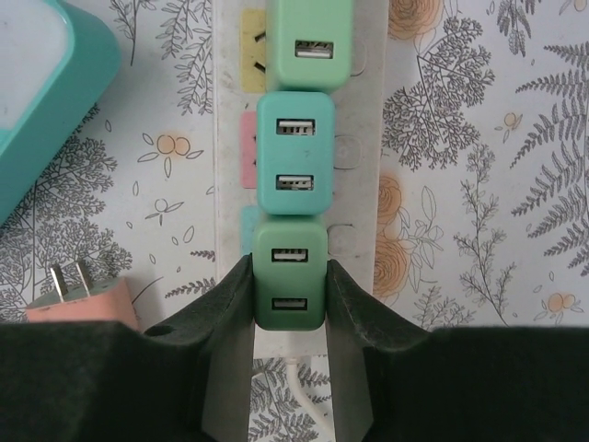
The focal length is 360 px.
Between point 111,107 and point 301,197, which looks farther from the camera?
point 111,107

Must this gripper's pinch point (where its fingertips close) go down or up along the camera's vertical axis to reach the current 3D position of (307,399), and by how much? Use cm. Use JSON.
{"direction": "down", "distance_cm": 9.1}

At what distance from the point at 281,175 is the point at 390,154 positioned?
4.11 inches

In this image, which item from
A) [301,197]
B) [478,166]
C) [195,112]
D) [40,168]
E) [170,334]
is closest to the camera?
[170,334]

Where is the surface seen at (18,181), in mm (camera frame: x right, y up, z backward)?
(-120, 16, -155)

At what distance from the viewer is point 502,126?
0.689ft

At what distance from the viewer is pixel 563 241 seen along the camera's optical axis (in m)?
0.23

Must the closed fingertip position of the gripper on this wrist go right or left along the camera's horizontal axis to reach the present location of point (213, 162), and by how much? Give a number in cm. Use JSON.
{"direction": "left", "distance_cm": 4.1}

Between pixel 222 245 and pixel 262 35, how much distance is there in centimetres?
9.6

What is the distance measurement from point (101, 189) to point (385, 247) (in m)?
0.16

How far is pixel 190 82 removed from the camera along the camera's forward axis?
7.13 inches

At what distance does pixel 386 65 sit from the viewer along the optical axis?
0.19 m

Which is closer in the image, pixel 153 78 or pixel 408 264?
pixel 153 78

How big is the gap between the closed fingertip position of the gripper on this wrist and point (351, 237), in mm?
40

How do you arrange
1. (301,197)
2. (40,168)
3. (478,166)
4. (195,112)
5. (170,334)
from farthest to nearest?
(478,166) → (195,112) → (40,168) → (301,197) → (170,334)

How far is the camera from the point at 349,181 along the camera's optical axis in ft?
0.56

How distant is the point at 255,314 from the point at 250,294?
1.3 centimetres

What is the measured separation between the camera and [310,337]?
182 millimetres

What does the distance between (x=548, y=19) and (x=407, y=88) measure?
0.09 metres

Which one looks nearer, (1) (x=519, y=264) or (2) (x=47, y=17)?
(2) (x=47, y=17)

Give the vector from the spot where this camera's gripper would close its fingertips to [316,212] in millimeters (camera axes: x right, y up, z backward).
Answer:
(8, 22, 28)

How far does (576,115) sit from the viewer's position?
21.6cm

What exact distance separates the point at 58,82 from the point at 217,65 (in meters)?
0.06

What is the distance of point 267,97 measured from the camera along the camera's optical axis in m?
0.12

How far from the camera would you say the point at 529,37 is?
0.20m

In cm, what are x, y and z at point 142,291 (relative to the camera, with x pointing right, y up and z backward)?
(-8.4, -3.9, -19.6)

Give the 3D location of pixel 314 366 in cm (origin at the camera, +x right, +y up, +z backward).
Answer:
(1.1, -8.9, -22.0)
